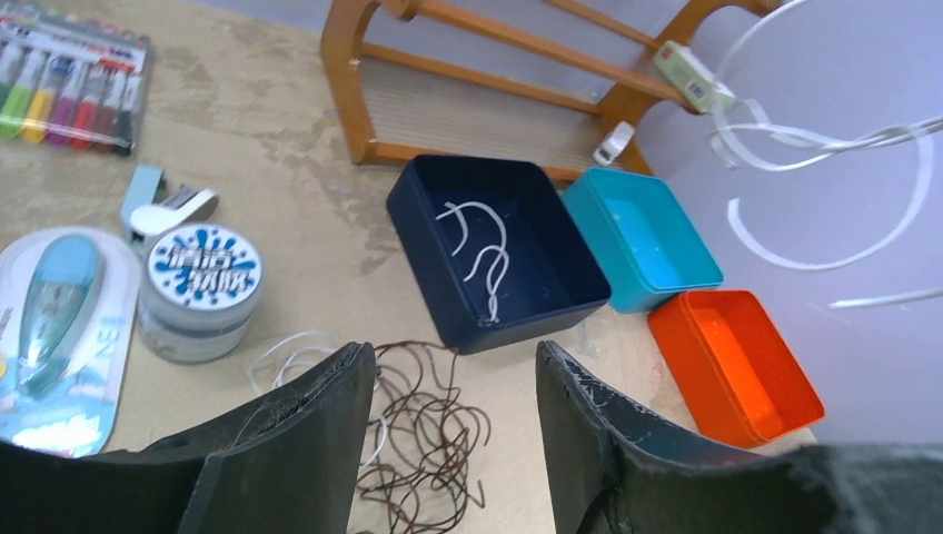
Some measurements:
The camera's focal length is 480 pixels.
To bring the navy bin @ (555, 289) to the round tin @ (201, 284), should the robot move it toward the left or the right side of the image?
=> left
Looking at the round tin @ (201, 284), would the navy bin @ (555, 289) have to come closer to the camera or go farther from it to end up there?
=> closer
